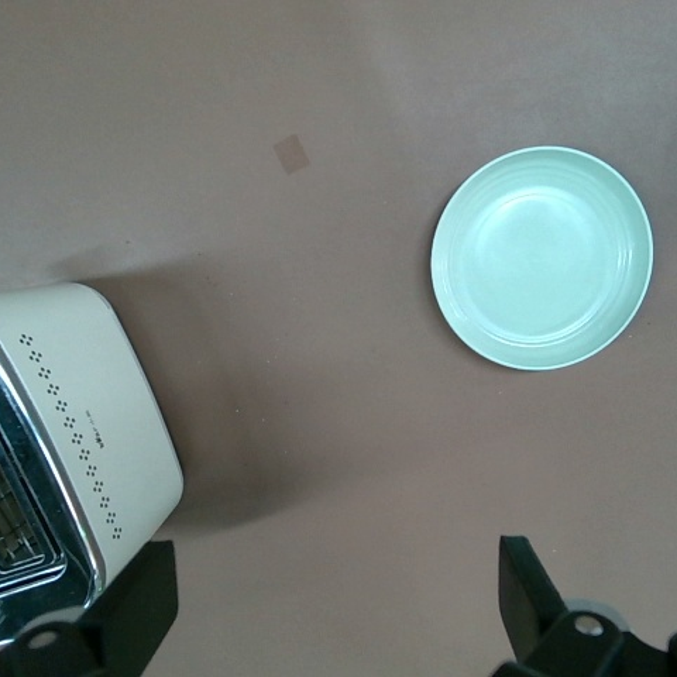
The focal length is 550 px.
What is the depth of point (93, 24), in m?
0.481
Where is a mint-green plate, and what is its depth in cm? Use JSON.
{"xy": [542, 260], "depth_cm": 50.7}
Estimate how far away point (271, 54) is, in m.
0.483
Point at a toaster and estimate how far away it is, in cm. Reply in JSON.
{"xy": [43, 430], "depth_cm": 37.0}
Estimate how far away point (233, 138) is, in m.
0.497
